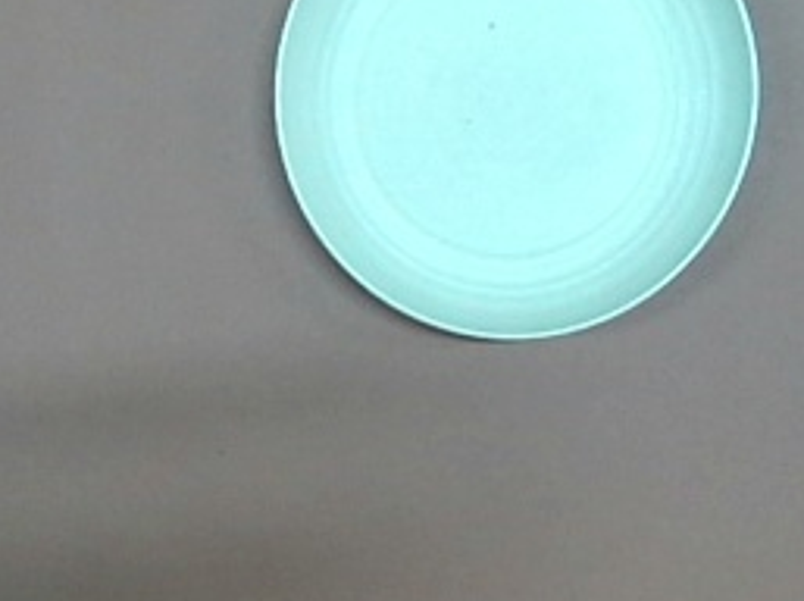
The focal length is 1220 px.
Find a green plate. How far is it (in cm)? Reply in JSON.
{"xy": [517, 57], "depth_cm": 57.7}
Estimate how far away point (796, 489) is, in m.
0.613
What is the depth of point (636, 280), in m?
0.583
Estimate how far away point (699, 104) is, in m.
0.577
